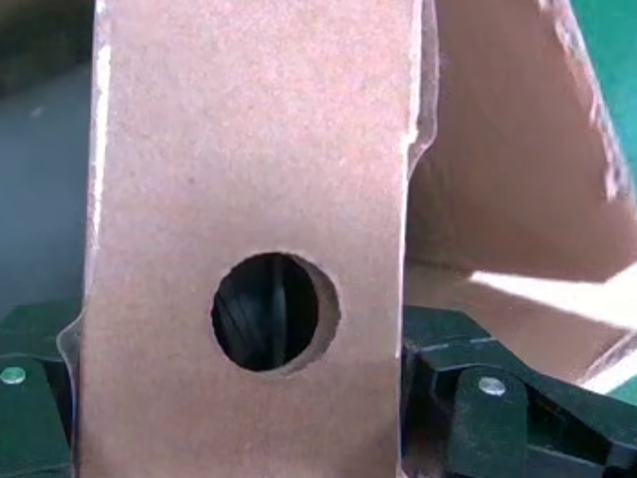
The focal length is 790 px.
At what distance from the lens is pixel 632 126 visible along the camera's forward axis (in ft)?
2.053

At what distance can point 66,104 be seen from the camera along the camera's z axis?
51.3 cm

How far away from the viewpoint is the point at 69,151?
516 millimetres

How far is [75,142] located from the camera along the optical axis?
516 millimetres

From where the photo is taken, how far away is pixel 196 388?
119 mm

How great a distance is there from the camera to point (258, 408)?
4.76 inches
